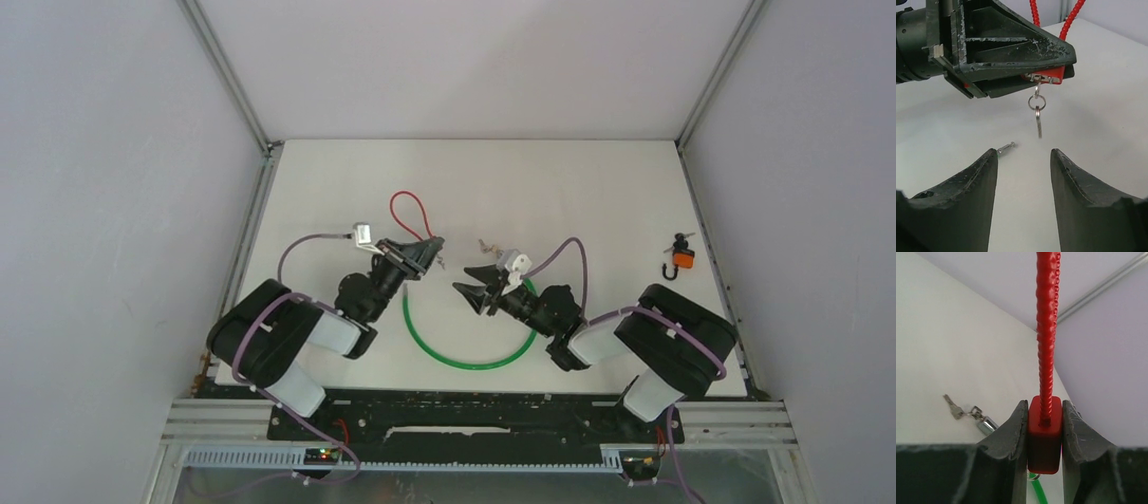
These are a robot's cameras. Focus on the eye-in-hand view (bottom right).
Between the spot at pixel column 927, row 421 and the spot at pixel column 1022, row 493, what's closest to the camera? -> It's the spot at pixel column 1022, row 493.
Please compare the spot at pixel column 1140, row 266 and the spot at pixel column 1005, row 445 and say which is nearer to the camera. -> The spot at pixel column 1005, row 445 is nearer the lens.
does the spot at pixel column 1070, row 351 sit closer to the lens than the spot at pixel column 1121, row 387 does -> No
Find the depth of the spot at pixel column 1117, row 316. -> Its depth is about 78.5 cm.
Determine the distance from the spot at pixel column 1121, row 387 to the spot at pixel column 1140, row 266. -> Roughly 44.3 cm in a straight line.
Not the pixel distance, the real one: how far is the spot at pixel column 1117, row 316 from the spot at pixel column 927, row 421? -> Estimated: 73.2 cm.
